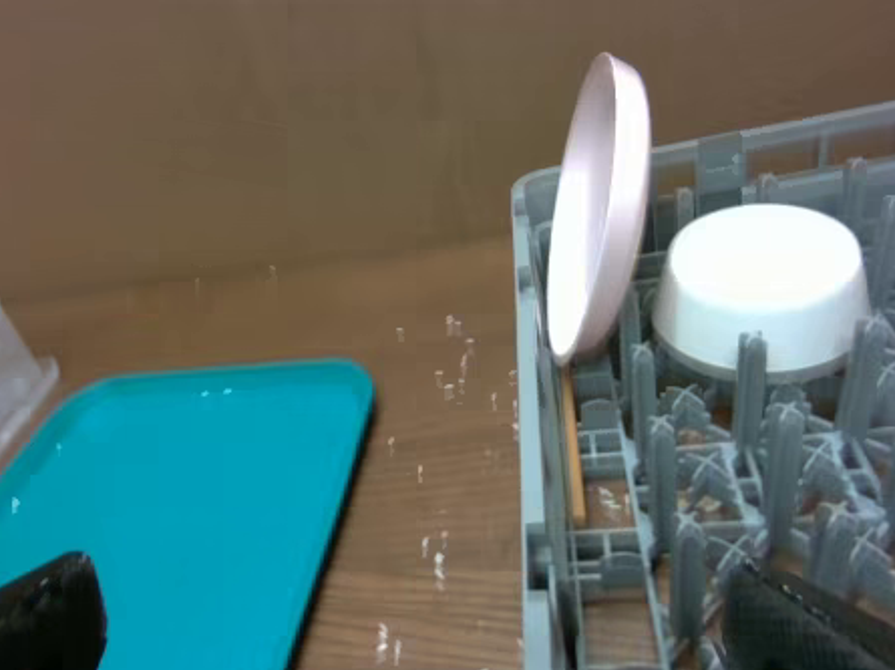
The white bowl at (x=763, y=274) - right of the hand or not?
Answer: Yes
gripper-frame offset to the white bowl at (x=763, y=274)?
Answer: Right by 0.186 m, down by 0.036 m and forward by 0.262 m
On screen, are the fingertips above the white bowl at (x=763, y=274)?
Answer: No
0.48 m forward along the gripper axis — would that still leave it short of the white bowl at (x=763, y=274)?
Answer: No
